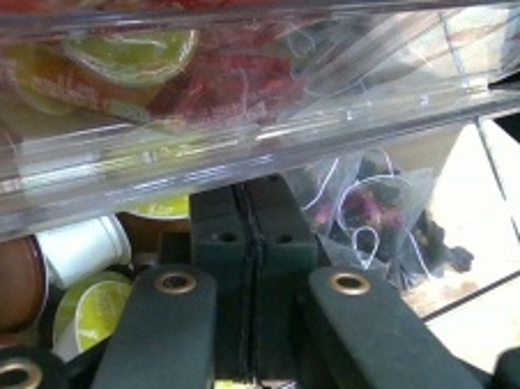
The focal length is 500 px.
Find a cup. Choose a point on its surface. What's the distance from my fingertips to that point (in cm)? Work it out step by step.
Where the fingertips would meet: at (222, 192), depth: about 10.8 cm
Cup: at (86, 245), depth: about 18.2 cm
Forward = object depth - fingertip depth = 18.2 - 10.8 = 7.4 cm
Right of the fingertips: about -4.6 cm
Down from the fingertips: about 1.6 cm
Total distance = sqrt(forward^2 + right^2 + down^2) = sqrt(7.4^2 + (-4.6)^2 + 1.6^2) = 8.9 cm
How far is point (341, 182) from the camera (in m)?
0.243
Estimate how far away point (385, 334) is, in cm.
6.6
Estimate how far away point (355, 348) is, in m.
0.063
